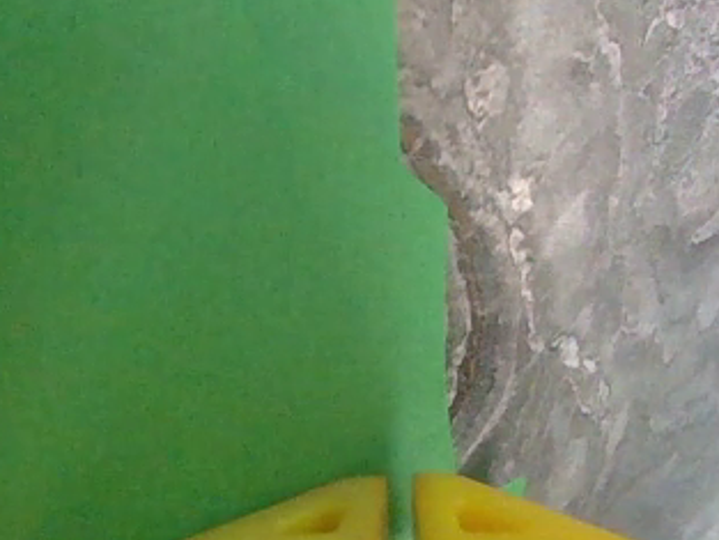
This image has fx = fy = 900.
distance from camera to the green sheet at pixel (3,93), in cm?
5.3

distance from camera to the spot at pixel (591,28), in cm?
9.5

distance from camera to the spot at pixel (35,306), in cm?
6.0

